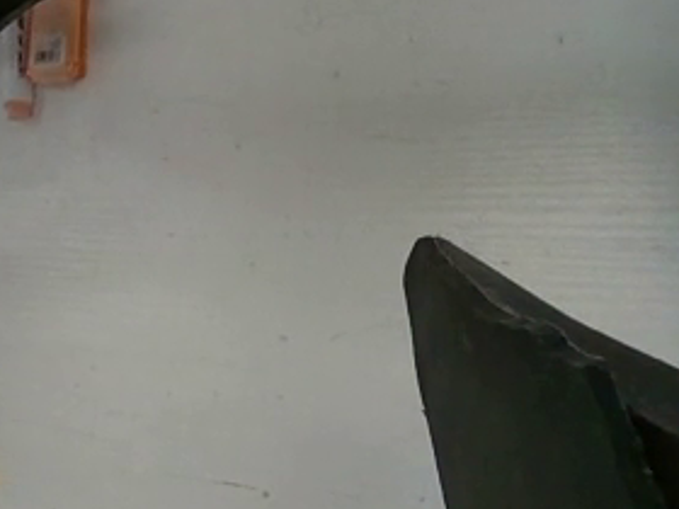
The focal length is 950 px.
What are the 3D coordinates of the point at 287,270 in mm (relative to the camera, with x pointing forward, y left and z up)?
(363, 20, -6)

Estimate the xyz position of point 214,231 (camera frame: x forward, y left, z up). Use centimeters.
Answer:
(37.3, 4.9, 0.9)

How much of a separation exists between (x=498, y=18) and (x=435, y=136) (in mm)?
49

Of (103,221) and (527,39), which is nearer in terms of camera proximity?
(527,39)

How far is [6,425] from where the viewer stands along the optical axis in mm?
389

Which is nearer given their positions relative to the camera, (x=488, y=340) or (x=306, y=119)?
(x=488, y=340)

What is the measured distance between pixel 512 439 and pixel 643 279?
23.6 centimetres

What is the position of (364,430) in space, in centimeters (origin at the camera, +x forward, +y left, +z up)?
(35.0, -0.8, -6.1)

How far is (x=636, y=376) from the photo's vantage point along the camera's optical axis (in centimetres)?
9.7

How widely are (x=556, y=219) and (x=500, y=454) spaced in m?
0.236

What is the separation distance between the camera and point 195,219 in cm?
37.6

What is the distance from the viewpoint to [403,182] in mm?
355

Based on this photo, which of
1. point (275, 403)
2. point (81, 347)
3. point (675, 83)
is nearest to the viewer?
point (675, 83)

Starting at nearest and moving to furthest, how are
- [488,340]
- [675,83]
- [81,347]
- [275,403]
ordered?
[488,340], [675,83], [275,403], [81,347]

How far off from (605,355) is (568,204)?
0.243 metres

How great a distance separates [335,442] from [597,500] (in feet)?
0.882

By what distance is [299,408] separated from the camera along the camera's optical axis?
35.7 cm

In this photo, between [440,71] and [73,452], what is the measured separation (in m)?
0.207

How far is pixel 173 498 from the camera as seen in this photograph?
366 mm

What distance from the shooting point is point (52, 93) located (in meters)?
0.400

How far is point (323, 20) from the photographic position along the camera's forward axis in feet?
1.213

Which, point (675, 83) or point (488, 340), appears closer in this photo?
point (488, 340)

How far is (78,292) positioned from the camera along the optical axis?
386 millimetres
